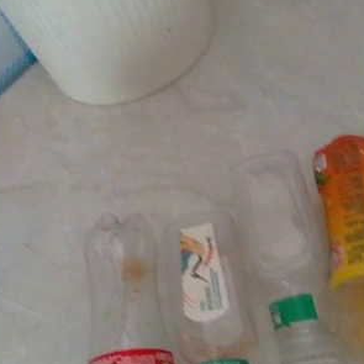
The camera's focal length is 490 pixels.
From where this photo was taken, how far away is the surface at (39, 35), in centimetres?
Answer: 50.6 centimetres from the camera.
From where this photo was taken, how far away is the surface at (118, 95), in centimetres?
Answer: 56.3 centimetres from the camera.
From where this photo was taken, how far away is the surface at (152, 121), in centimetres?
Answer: 54.4 centimetres from the camera.
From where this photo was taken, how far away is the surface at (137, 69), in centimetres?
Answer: 53.6 centimetres from the camera.
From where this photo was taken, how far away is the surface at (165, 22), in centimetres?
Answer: 51.1 centimetres from the camera.
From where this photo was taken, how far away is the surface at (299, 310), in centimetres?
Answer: 33.2 centimetres from the camera.
